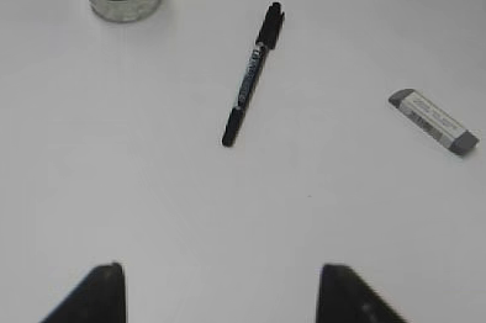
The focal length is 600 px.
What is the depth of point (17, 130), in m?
0.429
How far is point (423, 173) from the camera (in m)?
0.403
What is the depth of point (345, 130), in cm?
42.4
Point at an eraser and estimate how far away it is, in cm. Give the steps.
Position in the image: (423, 112)
Edges: (398, 91), (470, 149)
Span in the image = √((470 − 398)² + (149 − 91)²) = 92 px
Physical span ≈ 6.3 cm
Distance from the camera = focal length × physical span / span in the image = 600 × 6.3 / 92 = 41.1 cm
